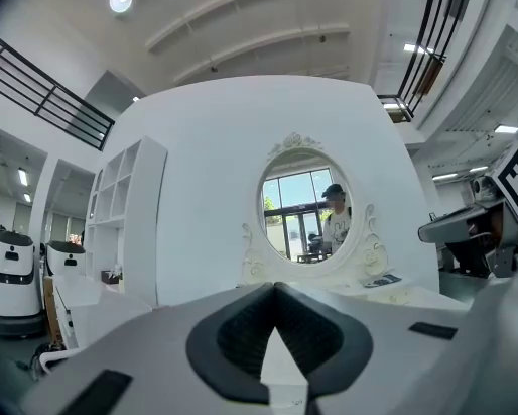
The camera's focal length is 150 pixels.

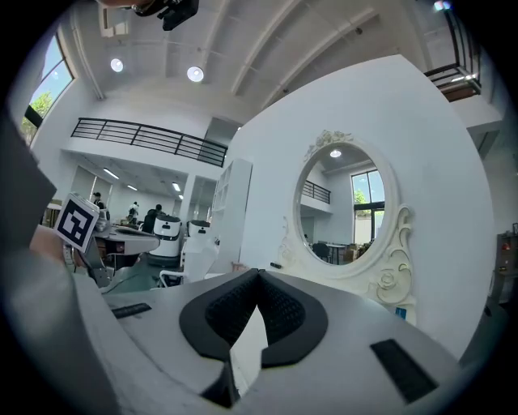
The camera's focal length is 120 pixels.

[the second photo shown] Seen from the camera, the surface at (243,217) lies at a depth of 141 centimeters.
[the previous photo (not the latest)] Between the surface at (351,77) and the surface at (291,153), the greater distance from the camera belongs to the surface at (351,77).
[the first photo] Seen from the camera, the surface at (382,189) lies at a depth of 59 centimeters.
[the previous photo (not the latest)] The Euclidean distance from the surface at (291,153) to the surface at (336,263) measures 58 centimeters.
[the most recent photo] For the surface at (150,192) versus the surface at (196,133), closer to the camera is the surface at (196,133).
